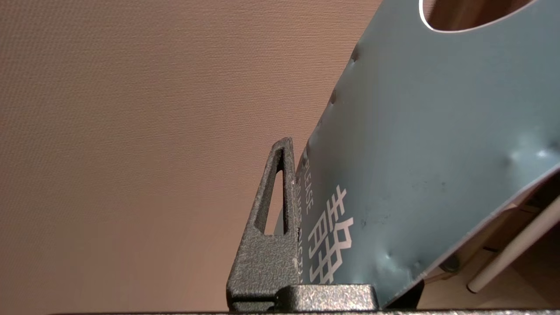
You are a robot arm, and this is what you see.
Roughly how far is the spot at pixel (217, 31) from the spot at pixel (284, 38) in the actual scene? 4.3 cm
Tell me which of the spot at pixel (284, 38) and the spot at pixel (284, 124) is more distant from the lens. the spot at pixel (284, 124)
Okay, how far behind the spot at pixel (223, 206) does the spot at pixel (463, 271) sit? 86.8 cm
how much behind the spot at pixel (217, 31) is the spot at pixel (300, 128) 6.8 cm
